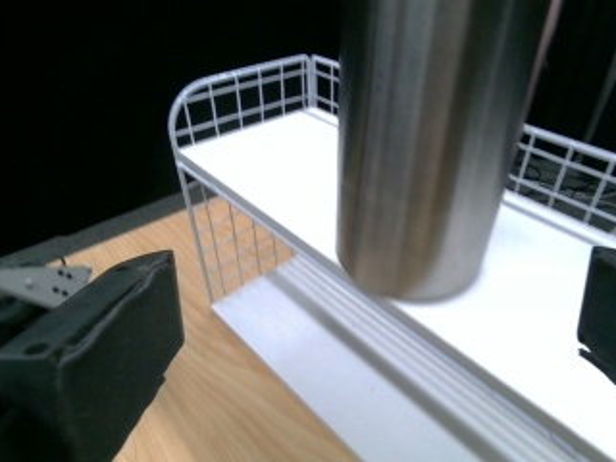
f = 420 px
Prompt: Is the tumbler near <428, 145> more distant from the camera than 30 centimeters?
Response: No.

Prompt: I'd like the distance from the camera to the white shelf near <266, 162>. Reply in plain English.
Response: I'd say 33.5 centimeters.

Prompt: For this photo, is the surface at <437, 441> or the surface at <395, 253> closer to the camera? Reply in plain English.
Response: I'd say the surface at <395, 253>.

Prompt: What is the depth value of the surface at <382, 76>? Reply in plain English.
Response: 16.1 centimeters or so.

